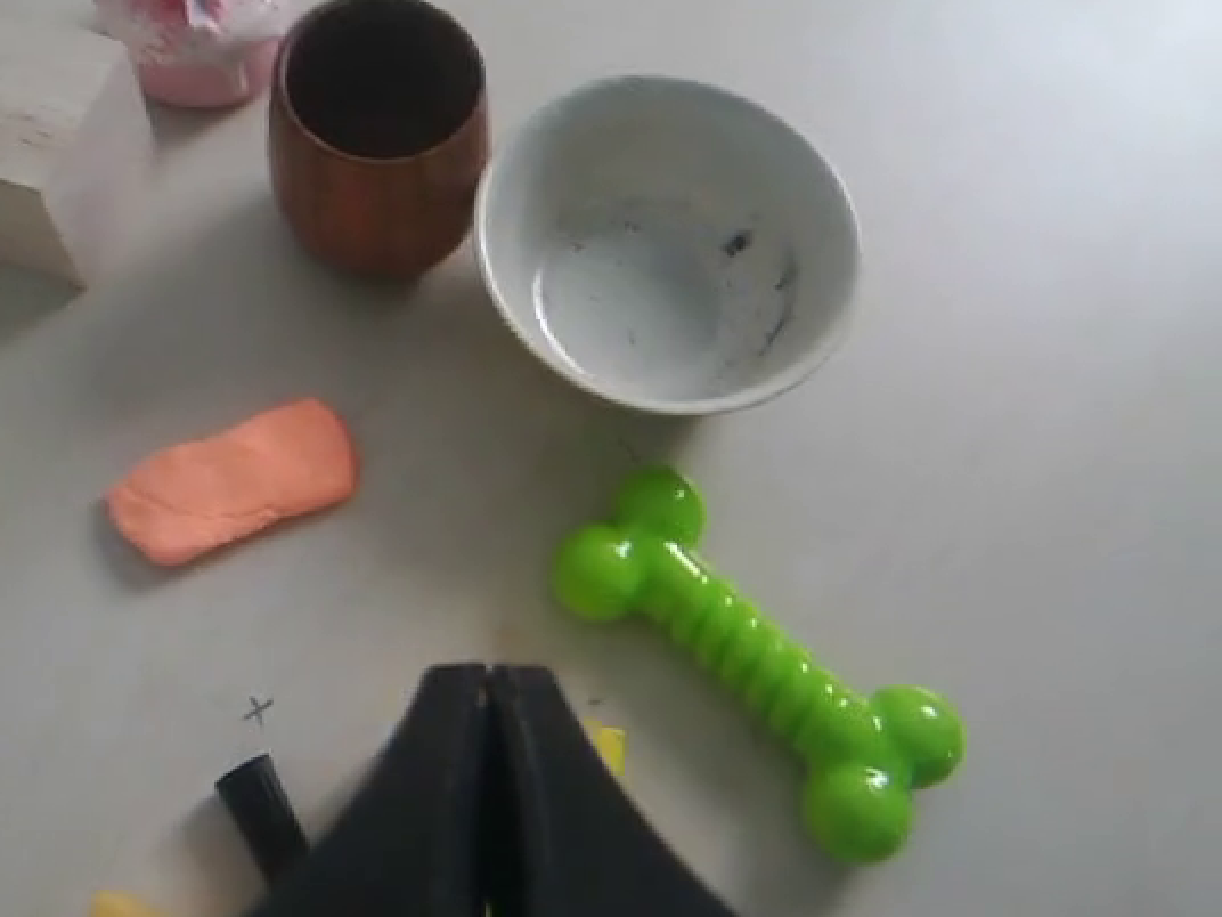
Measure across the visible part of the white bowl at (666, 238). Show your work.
Real span ≈ 12.5 cm
Opposite edges: (476, 197), (850, 291)
Span in pixels = √((850 − 476)² + (291 − 197)²) = 386 px
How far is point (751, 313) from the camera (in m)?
0.402
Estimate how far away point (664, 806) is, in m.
0.350
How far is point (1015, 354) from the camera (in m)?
0.422
